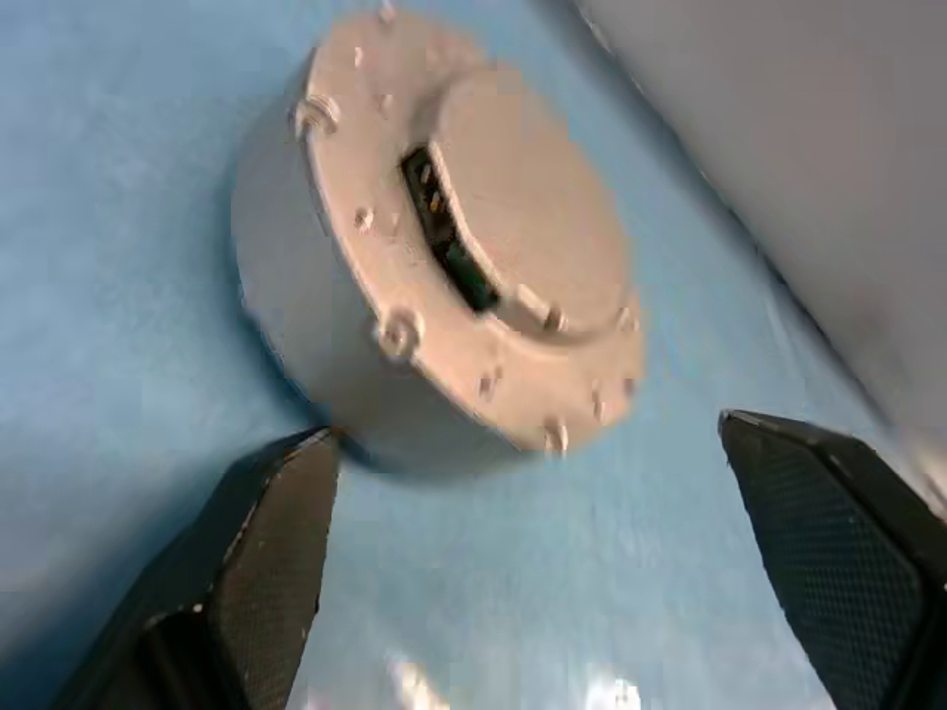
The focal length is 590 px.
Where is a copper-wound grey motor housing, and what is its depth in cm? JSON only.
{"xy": [446, 299], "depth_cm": 9.5}
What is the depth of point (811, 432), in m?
0.08
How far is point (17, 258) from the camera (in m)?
0.09
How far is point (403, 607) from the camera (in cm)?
11.0
